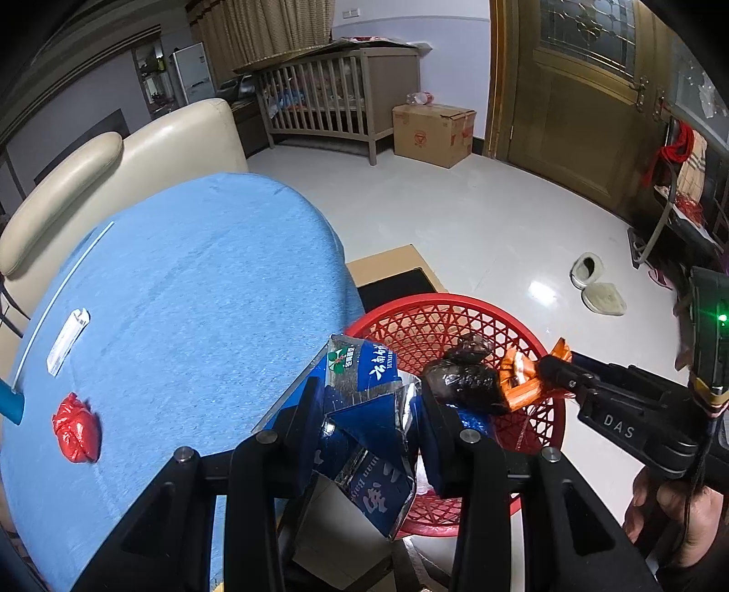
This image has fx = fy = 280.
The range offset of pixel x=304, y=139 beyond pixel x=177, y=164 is 5.1 ft.
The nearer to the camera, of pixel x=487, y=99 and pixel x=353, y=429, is pixel x=353, y=429.
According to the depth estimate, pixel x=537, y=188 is 4.9 ft from the camera.
